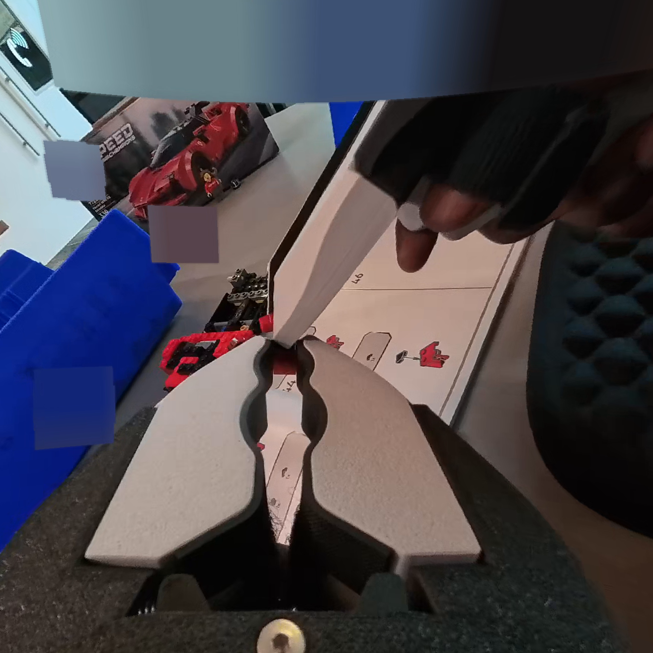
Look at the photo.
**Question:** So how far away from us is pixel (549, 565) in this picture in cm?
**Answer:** Approx. 6.3 centimetres

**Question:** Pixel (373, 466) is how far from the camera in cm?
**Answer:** Approx. 7.8 centimetres

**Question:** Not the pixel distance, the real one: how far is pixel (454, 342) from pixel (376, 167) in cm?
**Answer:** Approx. 13.7 centimetres

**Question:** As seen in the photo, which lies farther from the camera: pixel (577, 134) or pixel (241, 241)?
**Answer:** Pixel (241, 241)

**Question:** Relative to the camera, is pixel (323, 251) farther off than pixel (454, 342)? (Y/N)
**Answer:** N

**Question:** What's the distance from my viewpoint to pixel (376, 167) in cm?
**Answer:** Approx. 9.3 centimetres

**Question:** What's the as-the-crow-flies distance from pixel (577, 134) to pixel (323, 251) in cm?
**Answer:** Approx. 5.7 centimetres

